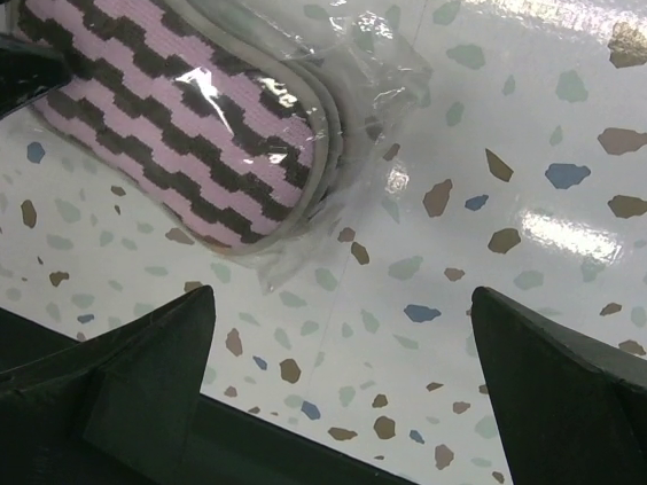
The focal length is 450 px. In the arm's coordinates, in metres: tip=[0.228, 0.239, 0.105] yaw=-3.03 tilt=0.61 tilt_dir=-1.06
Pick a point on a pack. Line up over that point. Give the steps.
Pack: pixel (177, 100)
Going straight down, the gripper lands at: (391, 222)
Gap right in the image ≈ -0.077 m
Gap up in the image ≈ 0.062 m
Image right, in the arm's axes = (cos(yaw), sin(yaw)) = (cos(-3.03), sin(-3.03)) = (-0.994, -0.111)
Image up, in the arm's axes = (-sin(yaw), cos(yaw)) = (0.111, -0.994)
Move = gap right · image right + gap up · image up = -0.077 · (-0.994, -0.111) + 0.062 · (0.111, -0.994) = (0.083, -0.053) m
Goal = tip + move = (0.228, 0.239) + (0.083, -0.053) = (0.311, 0.186) m
Distance to move = √(0.083² + (-0.053)²) = 0.098 m
Lined up before the move (within 0.02 m)? 0.098 ≥ 0.02, so no
